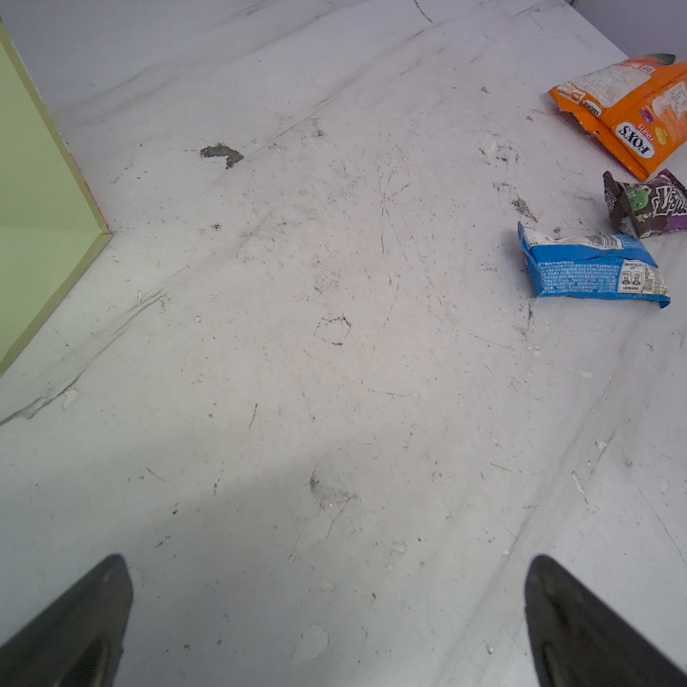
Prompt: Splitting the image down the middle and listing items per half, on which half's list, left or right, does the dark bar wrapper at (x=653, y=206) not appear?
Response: Left.

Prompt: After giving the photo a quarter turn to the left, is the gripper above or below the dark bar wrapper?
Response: Below.

